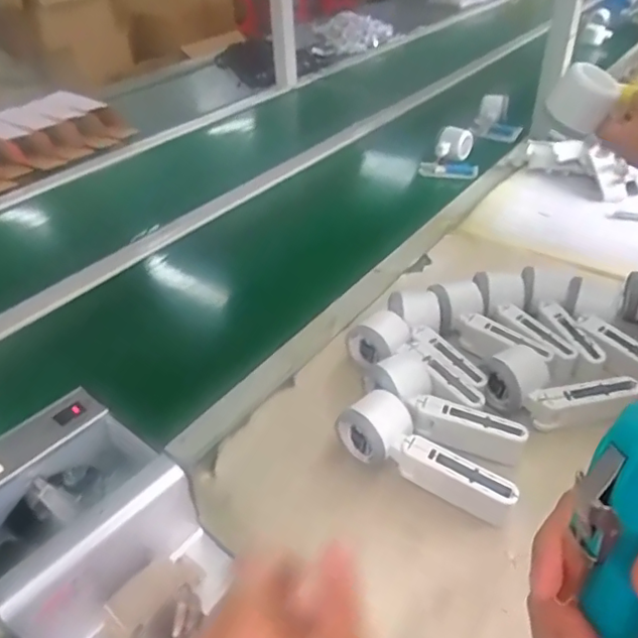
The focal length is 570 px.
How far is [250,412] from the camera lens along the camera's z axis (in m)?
0.586

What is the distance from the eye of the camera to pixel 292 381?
62.0cm

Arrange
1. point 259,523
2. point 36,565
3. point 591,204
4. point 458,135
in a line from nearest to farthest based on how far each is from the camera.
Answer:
point 36,565, point 259,523, point 591,204, point 458,135

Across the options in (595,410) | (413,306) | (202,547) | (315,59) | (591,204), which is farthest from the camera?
(315,59)

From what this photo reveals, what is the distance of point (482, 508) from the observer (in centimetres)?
49.1

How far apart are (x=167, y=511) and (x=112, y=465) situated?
0.065m

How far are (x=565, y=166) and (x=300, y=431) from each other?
693 mm

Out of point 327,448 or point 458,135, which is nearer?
point 327,448

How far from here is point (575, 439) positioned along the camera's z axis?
1.772 ft

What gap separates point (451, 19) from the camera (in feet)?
7.425

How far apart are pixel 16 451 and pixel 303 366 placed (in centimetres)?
31.5

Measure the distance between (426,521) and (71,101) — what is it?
46.56 inches

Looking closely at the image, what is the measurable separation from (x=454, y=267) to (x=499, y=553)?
1.371ft

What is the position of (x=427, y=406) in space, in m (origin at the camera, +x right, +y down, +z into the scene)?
(0.102, 0.082, 0.535)

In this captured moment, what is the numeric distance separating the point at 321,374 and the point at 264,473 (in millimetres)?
133

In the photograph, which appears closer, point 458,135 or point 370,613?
point 370,613

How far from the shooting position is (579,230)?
87.3 centimetres

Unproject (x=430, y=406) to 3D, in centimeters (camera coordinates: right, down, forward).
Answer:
(10.5, 8.2, 53.6)

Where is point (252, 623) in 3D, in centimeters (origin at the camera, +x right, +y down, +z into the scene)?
(-3.0, 13.9, 26.2)

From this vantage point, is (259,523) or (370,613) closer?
(370,613)

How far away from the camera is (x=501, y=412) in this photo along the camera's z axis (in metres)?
0.580

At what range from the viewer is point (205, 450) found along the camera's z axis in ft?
1.796

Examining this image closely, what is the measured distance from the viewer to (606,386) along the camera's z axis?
1.797ft
